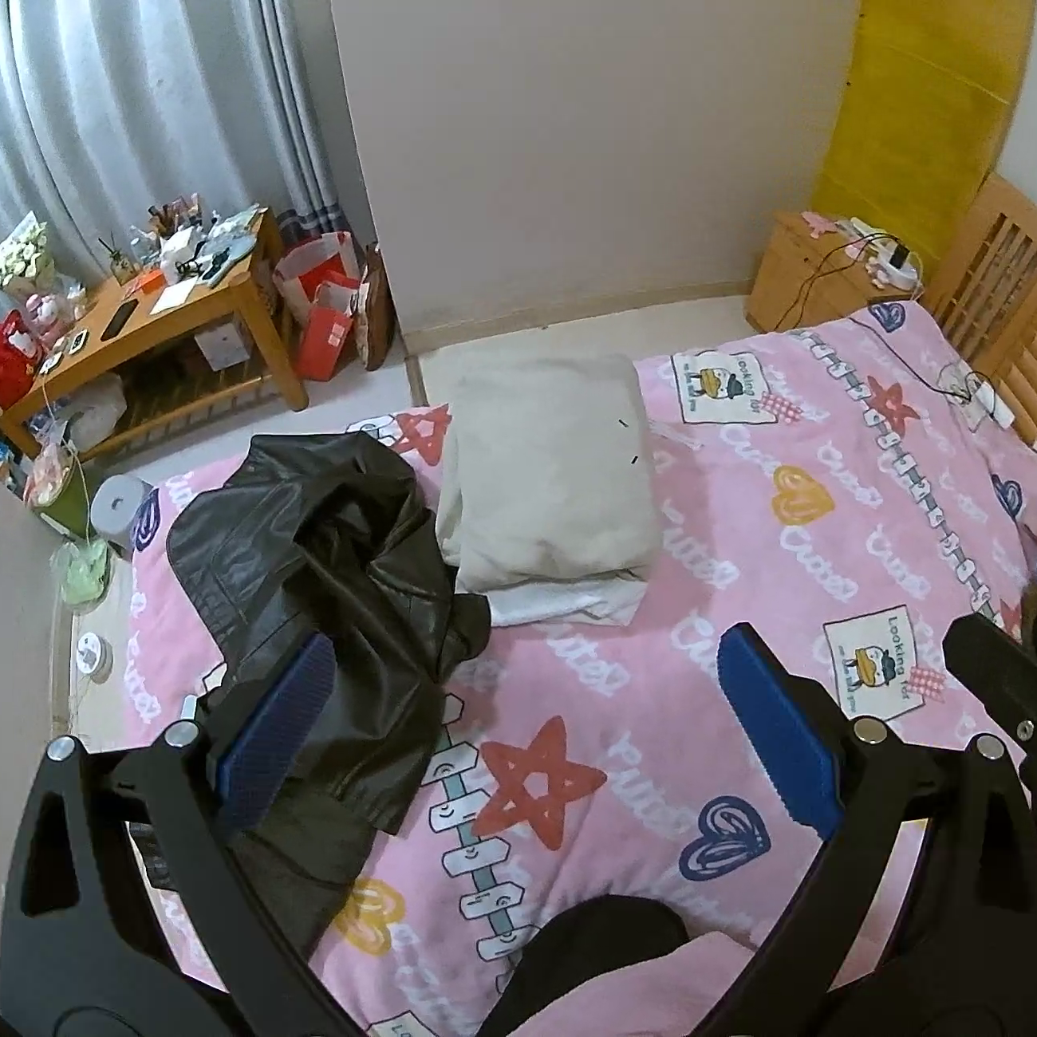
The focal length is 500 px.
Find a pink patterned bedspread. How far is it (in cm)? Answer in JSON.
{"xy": [684, 605], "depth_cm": 64.2}
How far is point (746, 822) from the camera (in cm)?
47.8
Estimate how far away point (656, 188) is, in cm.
126.3
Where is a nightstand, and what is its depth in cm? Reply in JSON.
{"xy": [803, 270], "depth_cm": 119.8}
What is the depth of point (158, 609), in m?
0.627
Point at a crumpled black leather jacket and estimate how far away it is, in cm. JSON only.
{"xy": [334, 575], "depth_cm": 50.8}
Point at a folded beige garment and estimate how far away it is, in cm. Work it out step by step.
Location: (548, 471)
Endpoints: (440, 492), (653, 489)
Apparent size = √((653 - 440)² + (492 - 489)²) = 213 px
True size ≈ 26.2 cm
Depth = focal length × true size / apparent size = 500 × 26.2 / 213 = 61.5 cm
